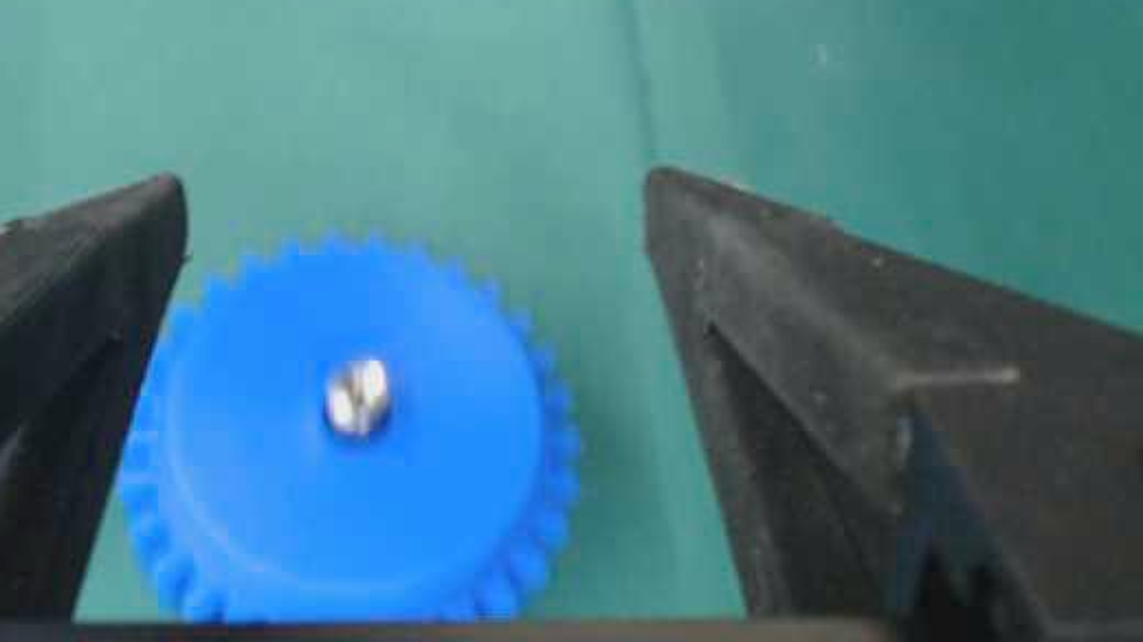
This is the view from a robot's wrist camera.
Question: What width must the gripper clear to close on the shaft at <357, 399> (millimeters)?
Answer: about 12 mm

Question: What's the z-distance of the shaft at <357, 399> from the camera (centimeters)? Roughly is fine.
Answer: about 26 cm

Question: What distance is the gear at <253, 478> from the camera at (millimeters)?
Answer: about 255 mm

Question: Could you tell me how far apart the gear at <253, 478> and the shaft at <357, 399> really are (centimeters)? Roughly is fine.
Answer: about 2 cm

